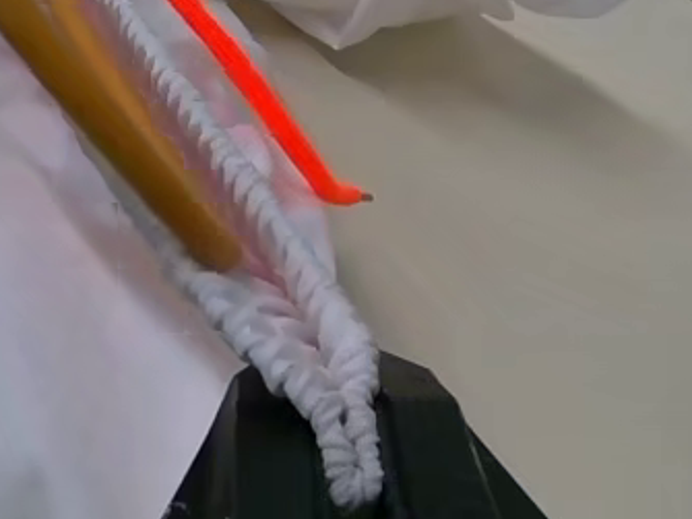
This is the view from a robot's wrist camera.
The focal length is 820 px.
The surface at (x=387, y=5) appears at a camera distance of 22 cm.
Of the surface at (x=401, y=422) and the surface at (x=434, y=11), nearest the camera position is the surface at (x=401, y=422).
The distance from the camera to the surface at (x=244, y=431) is 7 cm.
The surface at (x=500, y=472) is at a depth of 7 cm.
